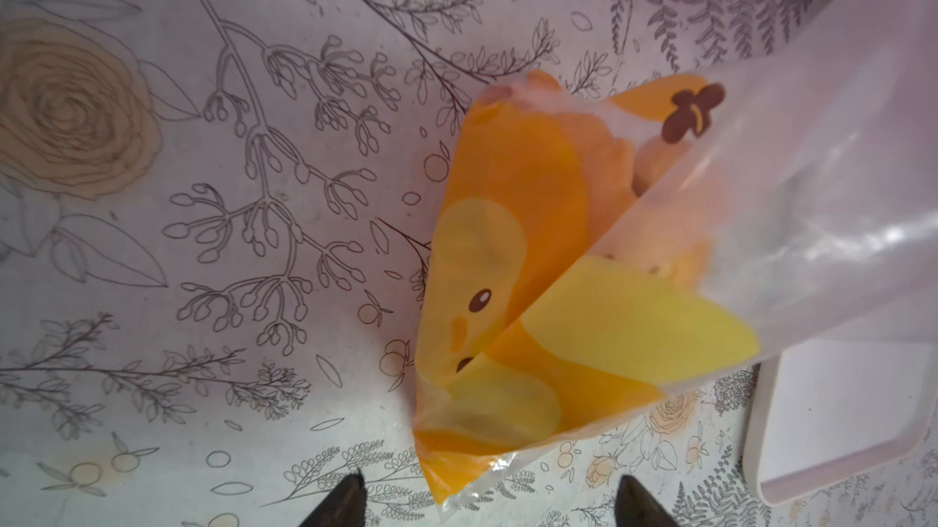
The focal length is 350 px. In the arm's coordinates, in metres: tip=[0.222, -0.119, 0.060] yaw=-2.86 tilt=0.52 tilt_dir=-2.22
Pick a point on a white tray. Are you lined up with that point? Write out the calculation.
White tray: pixel (844, 397)
Going straight down, the gripper lands at: (438, 400)
Gap right in the picture ≈ 0.322 m
Gap up in the picture ≈ -0.060 m
Picture right, in the arm's axes = (cos(yaw), sin(yaw)) = (cos(-2.86), sin(-2.86)) = (-0.961, -0.278)
Picture up, in the arm's axes = (-sin(yaw), cos(yaw)) = (0.278, -0.961)
Move = gap right * picture right + gap up * picture up = 0.322 * (-0.961, -0.278) + (-0.060) * (0.278, -0.961) = (-0.326, -0.032) m
New position = tip + move = (0.222, -0.119) + (-0.326, -0.032) = (-0.104, -0.151) m
Distance to move = sqrt((-0.326)^2 + (-0.032)^2) = 0.328 m
Lined up (within 0.02 m)? 0.328 >= 0.02, so no
